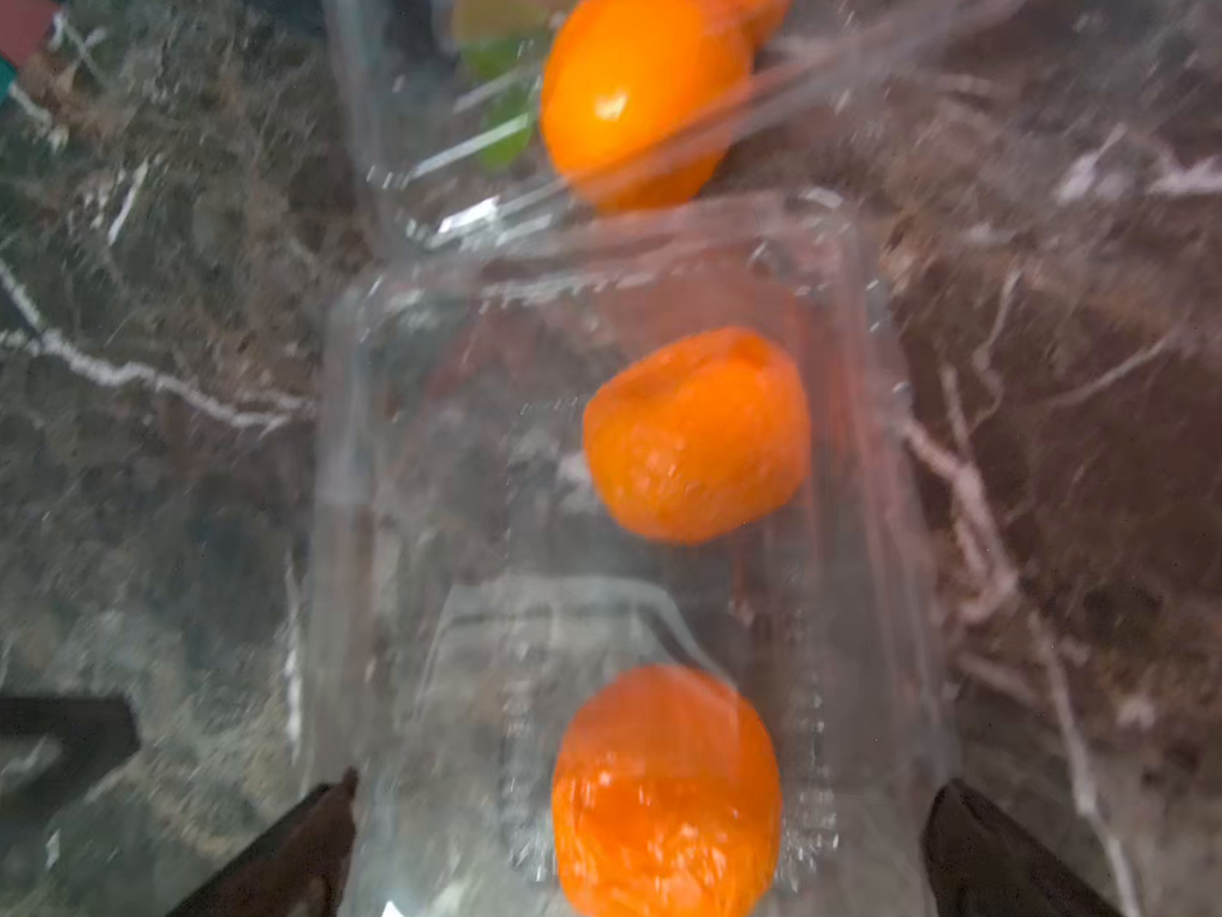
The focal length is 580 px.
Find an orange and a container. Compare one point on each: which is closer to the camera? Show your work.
Orange: pixel (648, 56), depth: about 14.3 cm
Container: pixel (494, 600), depth: about 19.2 cm
Compare the depths: 14.3 < 19.2
Closer: orange
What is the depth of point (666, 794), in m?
0.124
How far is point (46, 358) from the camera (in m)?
0.264
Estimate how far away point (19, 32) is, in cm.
34.3
